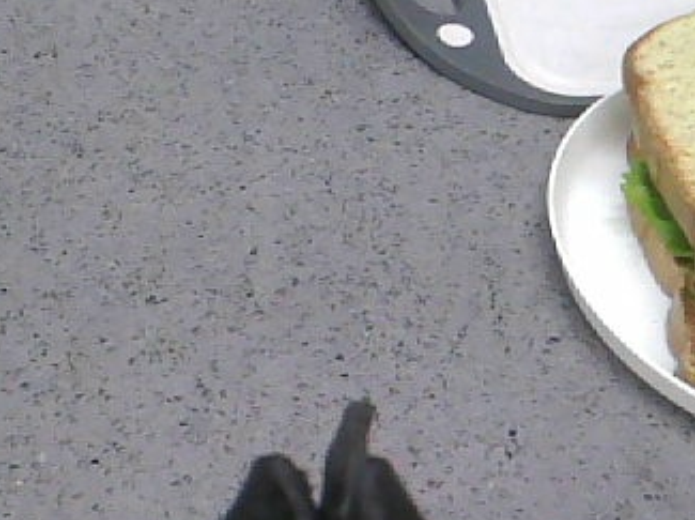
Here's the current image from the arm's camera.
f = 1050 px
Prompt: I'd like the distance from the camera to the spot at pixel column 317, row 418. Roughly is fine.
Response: 32 centimetres

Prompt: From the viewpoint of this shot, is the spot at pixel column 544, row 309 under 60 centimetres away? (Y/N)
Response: Y

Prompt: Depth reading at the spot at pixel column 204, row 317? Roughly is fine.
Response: 35 centimetres

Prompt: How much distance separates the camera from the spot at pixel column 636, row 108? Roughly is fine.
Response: 36 centimetres

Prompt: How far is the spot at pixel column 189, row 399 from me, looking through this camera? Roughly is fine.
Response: 33 centimetres

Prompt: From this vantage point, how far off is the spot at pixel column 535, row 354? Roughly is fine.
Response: 34 centimetres

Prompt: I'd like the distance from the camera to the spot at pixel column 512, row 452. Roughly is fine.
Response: 32 centimetres

